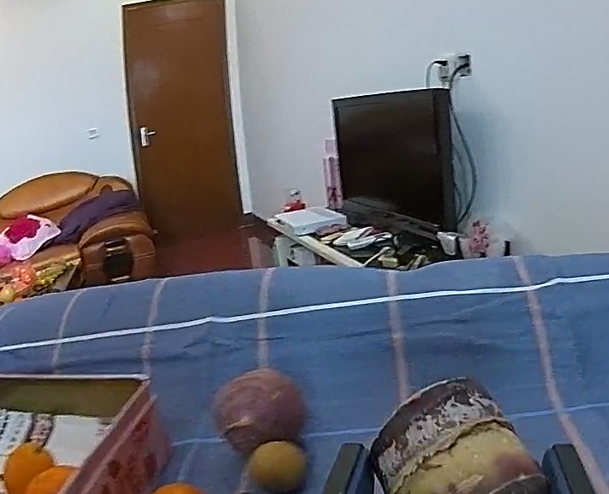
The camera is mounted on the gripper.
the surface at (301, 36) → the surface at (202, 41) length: 1.68 metres
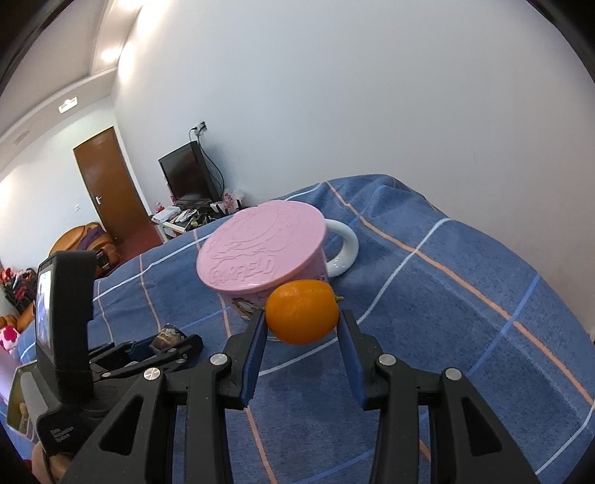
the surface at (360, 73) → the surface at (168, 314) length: 0.85 metres
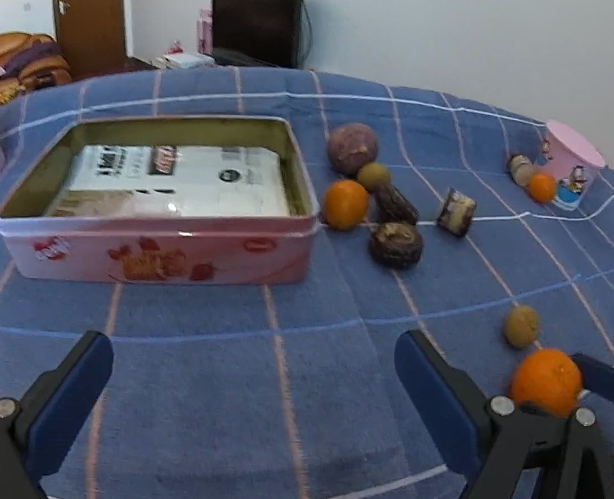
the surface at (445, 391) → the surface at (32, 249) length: 0.22 metres
